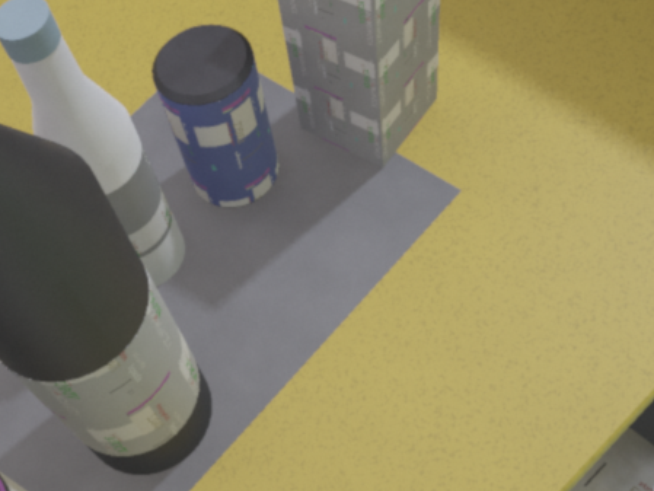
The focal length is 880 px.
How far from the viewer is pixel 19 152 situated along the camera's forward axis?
341 mm

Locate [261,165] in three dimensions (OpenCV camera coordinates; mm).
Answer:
(-46, -56, 622)

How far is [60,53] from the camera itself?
0.46 metres

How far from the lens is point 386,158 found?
651mm

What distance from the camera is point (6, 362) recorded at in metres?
0.41

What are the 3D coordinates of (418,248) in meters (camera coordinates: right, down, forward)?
(0.062, 0.002, 0.618)

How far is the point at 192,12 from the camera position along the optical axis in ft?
2.49

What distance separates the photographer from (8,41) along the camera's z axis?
1.423ft

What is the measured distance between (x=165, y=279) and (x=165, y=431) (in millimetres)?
143

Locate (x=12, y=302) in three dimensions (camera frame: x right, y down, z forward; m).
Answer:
(-0.128, 0.023, 0.350)

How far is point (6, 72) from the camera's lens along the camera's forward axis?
746 millimetres

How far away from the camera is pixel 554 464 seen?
53.2 cm

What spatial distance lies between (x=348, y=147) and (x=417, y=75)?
0.07m

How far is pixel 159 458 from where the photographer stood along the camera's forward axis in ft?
1.74
